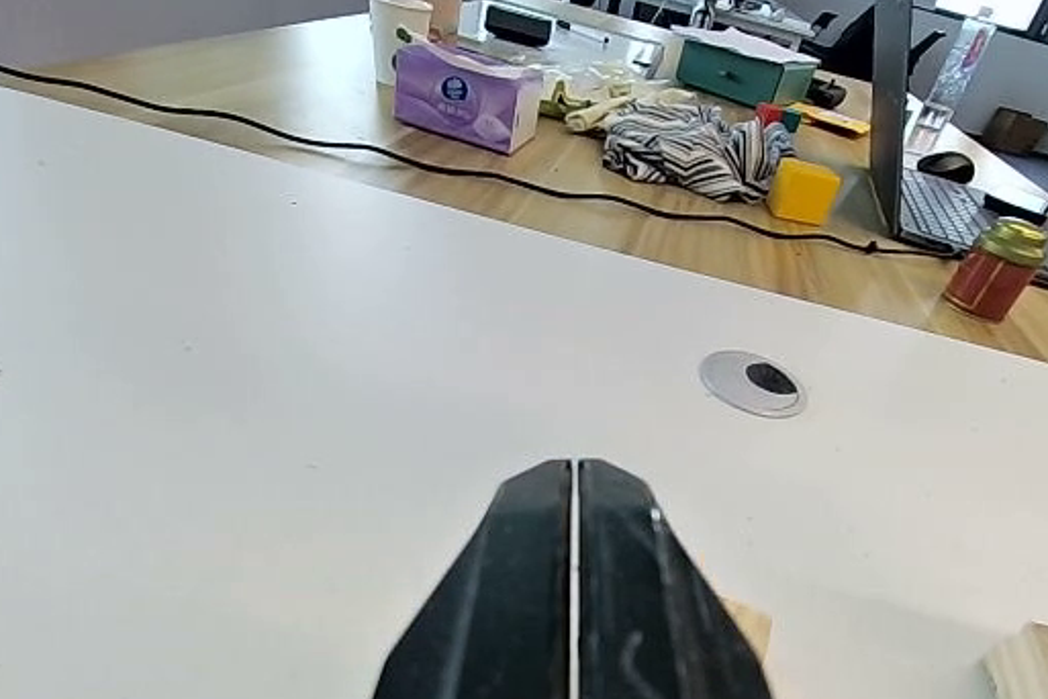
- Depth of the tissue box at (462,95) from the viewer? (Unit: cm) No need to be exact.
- I'd estimate 59 cm.
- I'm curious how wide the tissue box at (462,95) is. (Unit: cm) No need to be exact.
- Something like 8 cm.
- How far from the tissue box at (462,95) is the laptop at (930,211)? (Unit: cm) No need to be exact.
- Around 52 cm.
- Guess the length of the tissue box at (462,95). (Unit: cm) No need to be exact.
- 14 cm, roughly.
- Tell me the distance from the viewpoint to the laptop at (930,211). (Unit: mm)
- The camera is 688 mm from the laptop at (930,211).
